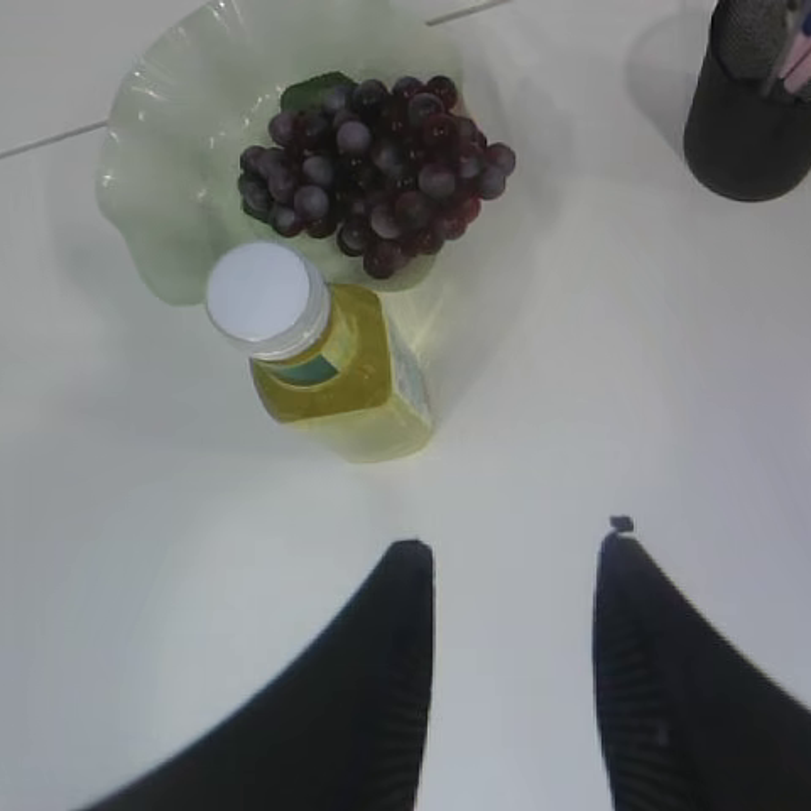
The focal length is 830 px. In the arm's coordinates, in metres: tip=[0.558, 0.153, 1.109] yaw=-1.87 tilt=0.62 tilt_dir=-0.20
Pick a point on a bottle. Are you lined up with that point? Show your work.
Bottle: at (337, 375)
Where the gripper would land if it went straight down: (549, 600)
Gap right in the picture ≈ -0.086 m
Gap up in the picture ≈ 0.091 m
Picture right, in the arm's axes = (cos(yaw), sin(yaw)) = (cos(-1.87), sin(-1.87)) = (-0.295, -0.956)
Picture up, in the arm's axes = (-sin(yaw), cos(yaw)) = (0.956, -0.295)
Move = gap right × picture right + gap up × picture up = -0.086 × (-0.295, -0.956) + 0.091 × (0.956, -0.295) = (0.112, 0.055) m
Target = tip + move = (0.558, 0.153) + (0.112, 0.055) = (0.670, 0.208) m
Length of the move = √(0.112² + 0.055²) = 0.125 m
Lined up (within 0.02 m)? 0.125 ≥ 0.02, so no
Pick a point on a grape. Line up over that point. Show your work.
Grape: at (435, 178)
Where the gripper would land if it went straight down: (549, 600)
Gap right in the picture ≈ -0.054 m
Gap up in the picture ≈ 0.203 m
Picture right, in the arm's axes = (cos(yaw), sin(yaw)) = (cos(-1.87), sin(-1.87)) = (-0.295, -0.956)
Picture up, in the arm's axes = (-sin(yaw), cos(yaw)) = (0.956, -0.295)
Move = gap right × picture right + gap up × picture up = -0.054 × (-0.295, -0.956) + 0.203 × (0.956, -0.295) = (0.210, -0.008) m
Target = tip + move = (0.558, 0.153) + (0.210, -0.008) = (0.768, 0.145) m
Length of the move = √(0.210² + (-0.008)²) = 0.210 m
Lined up before the move (within 0.02 m)? 0.210 ≥ 0.02, so no
